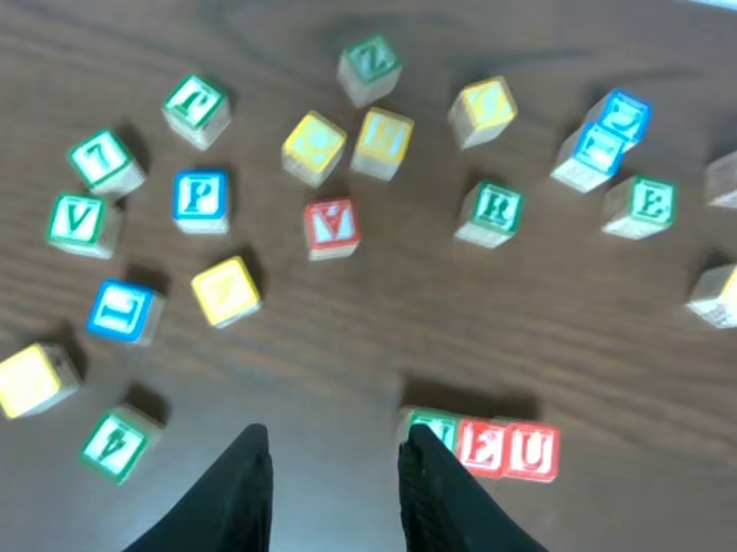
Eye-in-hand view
How would the gripper need to translate, in its own coordinates, for its tips to touch the yellow-edged cube seen at (x=384, y=135), in centimeters? Roughly is fine. Format: JSON Positive means left and down and forward.
Answer:
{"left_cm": -3, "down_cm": -1, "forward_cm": 25}
Does reaching the yellow-topped cube seen at (x=224, y=289) mean moving the hand left or right? Format: JSON
Answer:
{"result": "left"}
Is the green-topped cube seen at (x=197, y=101) to your left, gripper-wise? Format: JSON
Answer:
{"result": true}
